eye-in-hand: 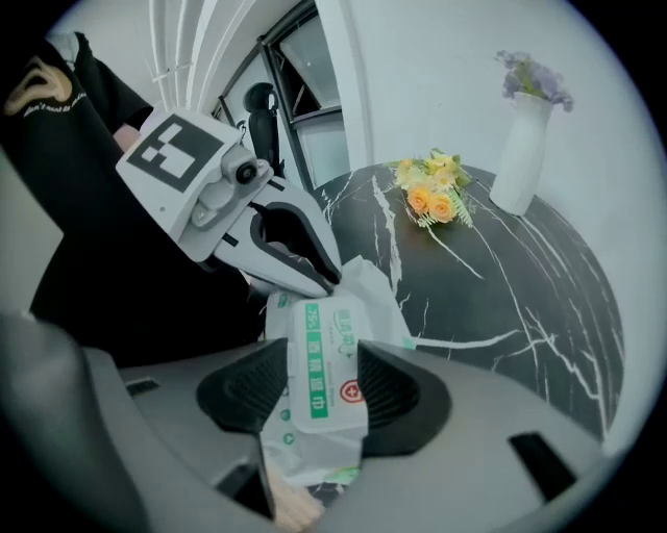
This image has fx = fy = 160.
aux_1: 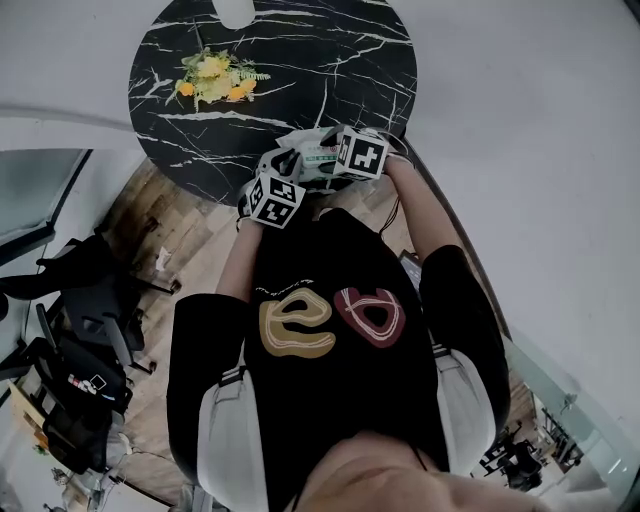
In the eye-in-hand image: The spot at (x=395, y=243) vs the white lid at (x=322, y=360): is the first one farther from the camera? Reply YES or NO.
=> YES.
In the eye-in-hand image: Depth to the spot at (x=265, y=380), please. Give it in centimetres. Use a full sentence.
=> The depth at the spot at (x=265, y=380) is 6.5 cm.
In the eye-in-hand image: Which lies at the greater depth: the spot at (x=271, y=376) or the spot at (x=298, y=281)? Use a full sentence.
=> Of the two, the spot at (x=271, y=376) and the spot at (x=298, y=281), the farther is the spot at (x=298, y=281).
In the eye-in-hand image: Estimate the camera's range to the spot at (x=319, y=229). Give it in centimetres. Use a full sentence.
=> The spot at (x=319, y=229) has a depth from the camera of 14.0 cm.
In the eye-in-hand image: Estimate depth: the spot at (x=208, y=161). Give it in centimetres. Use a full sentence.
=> From where the picture was taken, the spot at (x=208, y=161) is about 7.8 cm away.
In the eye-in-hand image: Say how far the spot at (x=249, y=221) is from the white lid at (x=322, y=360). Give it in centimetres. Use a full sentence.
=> The distance of the spot at (x=249, y=221) from the white lid at (x=322, y=360) is about 12.0 cm.
